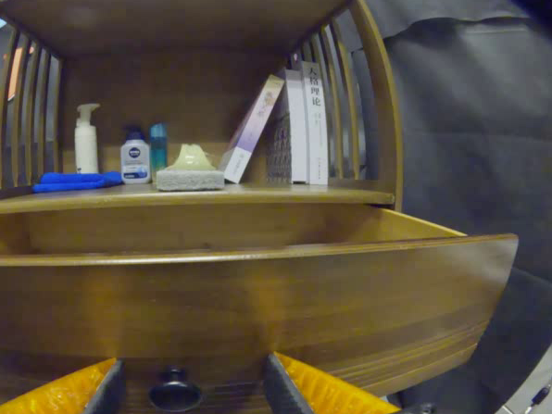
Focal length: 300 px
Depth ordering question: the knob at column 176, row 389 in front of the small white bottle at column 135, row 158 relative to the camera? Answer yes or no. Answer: yes
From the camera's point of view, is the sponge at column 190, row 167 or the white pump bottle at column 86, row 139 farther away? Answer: the white pump bottle
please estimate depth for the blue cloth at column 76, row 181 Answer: around 427 millimetres
